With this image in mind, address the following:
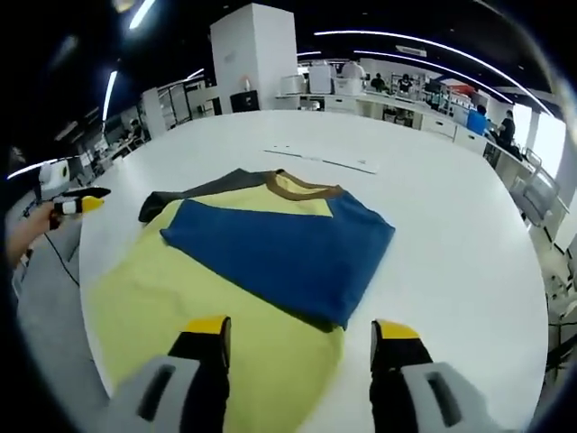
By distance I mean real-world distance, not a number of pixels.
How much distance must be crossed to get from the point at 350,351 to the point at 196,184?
0.415 metres

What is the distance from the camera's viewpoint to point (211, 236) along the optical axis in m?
0.242

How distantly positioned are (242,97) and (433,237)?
107.72 inches

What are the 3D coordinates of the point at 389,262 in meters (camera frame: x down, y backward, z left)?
(0.035, -0.201, -0.107)

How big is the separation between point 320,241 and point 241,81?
296.9cm

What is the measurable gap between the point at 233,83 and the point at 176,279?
3088 millimetres

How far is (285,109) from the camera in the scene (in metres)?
2.421

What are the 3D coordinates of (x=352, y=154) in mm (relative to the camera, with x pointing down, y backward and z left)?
(-187, -417, -130)

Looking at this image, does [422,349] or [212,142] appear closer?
[422,349]

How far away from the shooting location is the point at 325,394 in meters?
0.112

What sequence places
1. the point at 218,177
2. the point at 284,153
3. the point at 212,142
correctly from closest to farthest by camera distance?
the point at 218,177 < the point at 284,153 < the point at 212,142

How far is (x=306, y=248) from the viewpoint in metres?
0.218

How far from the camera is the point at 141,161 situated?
67.8 cm

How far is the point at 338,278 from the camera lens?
0.184 metres

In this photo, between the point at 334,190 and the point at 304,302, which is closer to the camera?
the point at 304,302

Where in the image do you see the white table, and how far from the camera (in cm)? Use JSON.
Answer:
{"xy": [451, 234], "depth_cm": 22.1}

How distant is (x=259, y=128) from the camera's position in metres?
0.667

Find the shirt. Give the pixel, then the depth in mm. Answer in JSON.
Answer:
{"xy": [226, 299], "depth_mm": 182}

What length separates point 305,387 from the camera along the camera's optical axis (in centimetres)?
11.8
